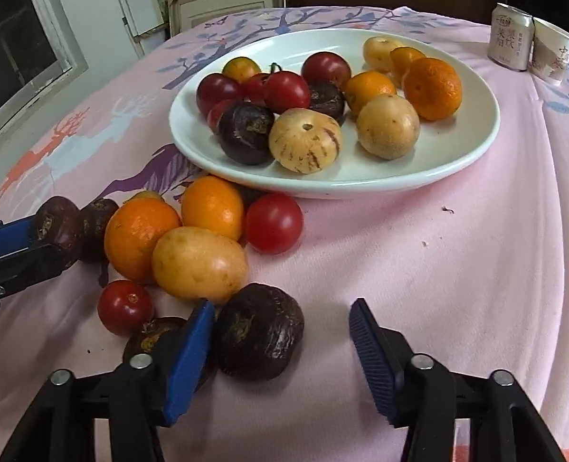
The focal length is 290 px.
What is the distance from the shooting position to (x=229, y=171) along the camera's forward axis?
0.143 meters

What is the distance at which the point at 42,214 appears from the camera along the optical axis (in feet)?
0.441

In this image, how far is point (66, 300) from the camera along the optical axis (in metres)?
0.153

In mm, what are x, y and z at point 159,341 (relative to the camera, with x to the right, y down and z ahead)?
(-41, 36, 85)

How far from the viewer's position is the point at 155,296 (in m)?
0.147

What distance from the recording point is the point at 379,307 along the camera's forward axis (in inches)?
4.89

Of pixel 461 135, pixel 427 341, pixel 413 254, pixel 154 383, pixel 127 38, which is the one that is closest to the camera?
pixel 154 383

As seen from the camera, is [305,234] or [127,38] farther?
[127,38]

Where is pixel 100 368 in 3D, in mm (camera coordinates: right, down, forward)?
(-100, 75, 123)

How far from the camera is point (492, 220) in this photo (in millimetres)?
138

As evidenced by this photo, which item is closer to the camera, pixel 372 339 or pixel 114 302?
pixel 372 339

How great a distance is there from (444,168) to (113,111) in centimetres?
37.7

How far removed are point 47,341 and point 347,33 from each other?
394mm

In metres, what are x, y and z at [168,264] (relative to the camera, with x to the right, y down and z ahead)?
(-0.049, 0.014, 0.116)

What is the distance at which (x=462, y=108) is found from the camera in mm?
185

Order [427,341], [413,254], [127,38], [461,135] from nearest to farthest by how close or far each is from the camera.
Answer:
[427,341] < [413,254] < [461,135] < [127,38]

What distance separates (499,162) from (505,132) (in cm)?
4.8

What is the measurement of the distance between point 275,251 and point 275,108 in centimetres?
9.0

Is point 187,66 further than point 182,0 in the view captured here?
No

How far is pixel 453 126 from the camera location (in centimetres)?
18.2

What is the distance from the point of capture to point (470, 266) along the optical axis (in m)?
0.126

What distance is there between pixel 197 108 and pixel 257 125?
0.086 m

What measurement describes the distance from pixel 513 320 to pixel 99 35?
1573 mm
